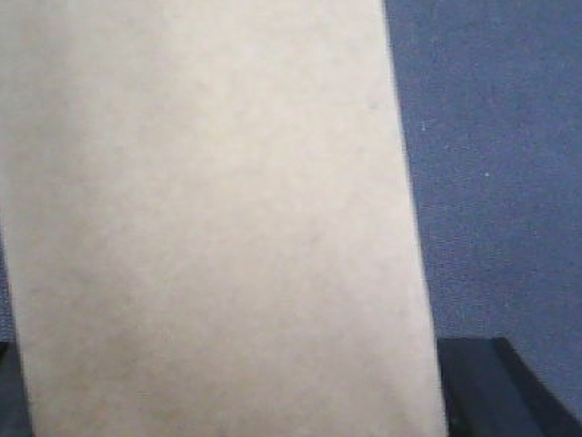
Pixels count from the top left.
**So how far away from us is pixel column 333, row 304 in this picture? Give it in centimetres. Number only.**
8.6

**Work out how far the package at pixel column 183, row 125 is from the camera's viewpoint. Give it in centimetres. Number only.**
8.4

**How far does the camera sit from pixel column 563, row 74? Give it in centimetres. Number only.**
40.3

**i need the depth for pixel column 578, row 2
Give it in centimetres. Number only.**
41.1

